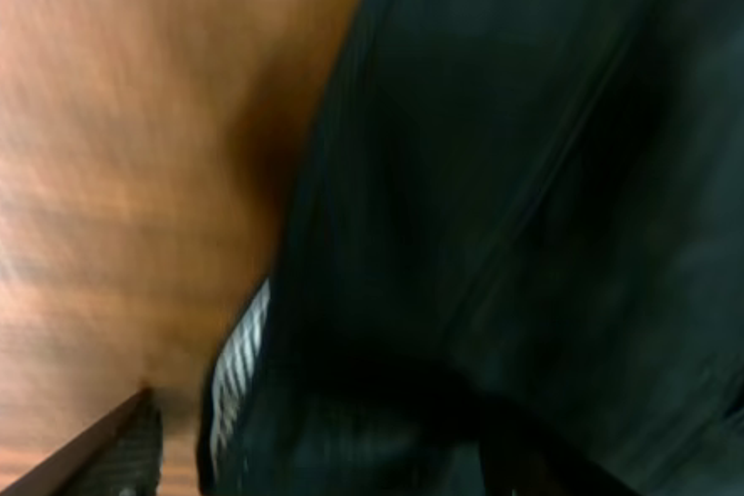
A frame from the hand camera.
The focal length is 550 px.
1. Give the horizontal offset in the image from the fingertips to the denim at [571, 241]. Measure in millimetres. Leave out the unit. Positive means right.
49
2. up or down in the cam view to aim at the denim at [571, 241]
up
